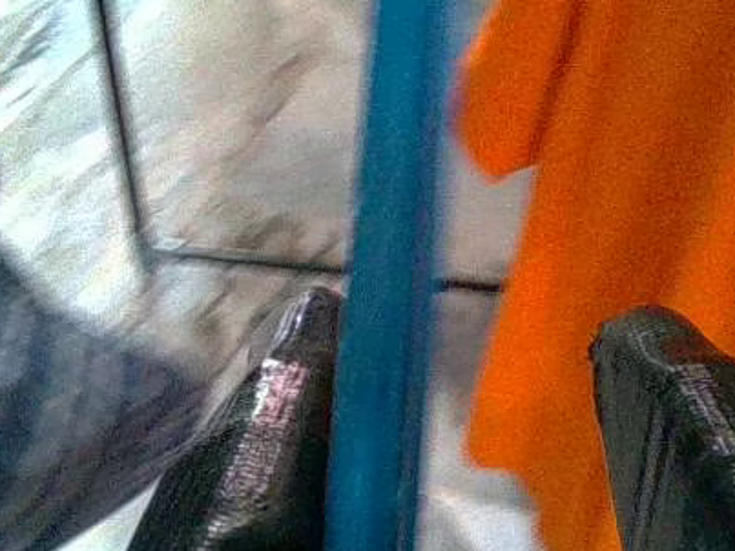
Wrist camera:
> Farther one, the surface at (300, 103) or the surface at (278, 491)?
surface at (300, 103)
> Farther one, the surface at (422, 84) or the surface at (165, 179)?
surface at (165, 179)
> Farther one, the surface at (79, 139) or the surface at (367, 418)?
surface at (79, 139)
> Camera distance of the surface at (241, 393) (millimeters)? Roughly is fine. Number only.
74
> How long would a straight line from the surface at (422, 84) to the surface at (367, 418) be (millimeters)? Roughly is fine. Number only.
34
